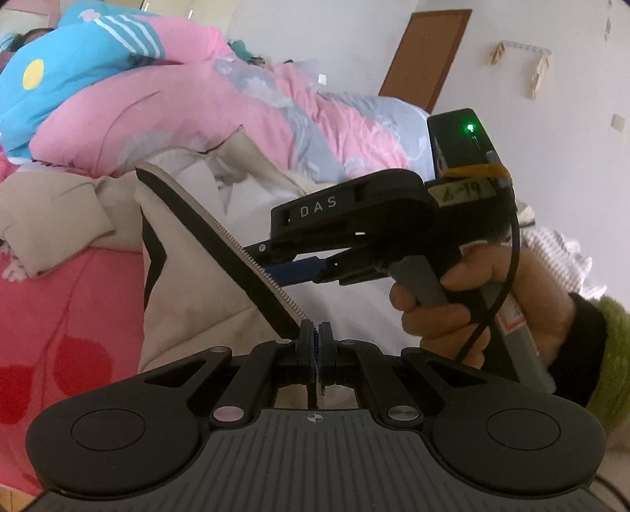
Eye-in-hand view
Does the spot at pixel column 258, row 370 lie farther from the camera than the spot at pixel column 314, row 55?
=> Nope
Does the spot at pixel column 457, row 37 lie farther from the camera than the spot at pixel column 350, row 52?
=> Nope
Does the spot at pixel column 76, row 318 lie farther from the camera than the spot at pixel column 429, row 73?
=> Nope
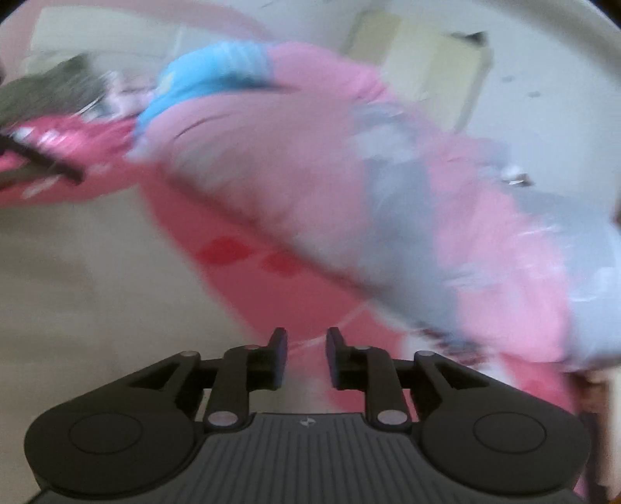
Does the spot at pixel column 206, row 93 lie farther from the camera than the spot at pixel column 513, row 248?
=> Yep
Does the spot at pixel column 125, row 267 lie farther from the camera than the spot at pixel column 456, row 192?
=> Nope
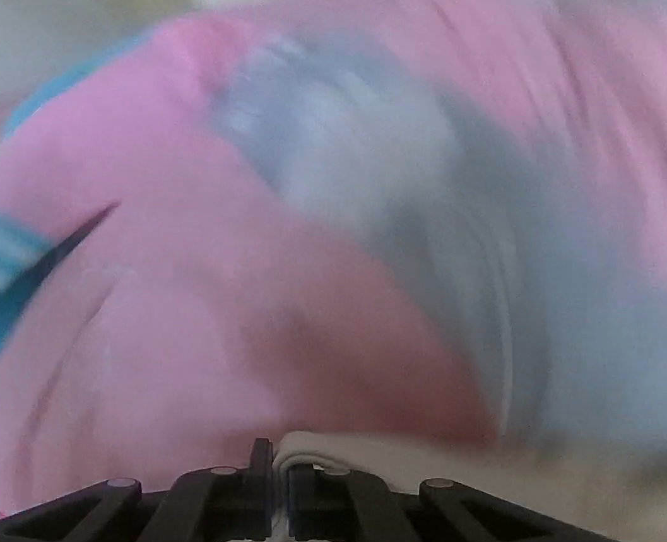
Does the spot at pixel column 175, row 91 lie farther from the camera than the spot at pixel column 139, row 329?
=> Yep
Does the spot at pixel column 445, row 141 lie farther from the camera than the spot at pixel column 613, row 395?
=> Yep
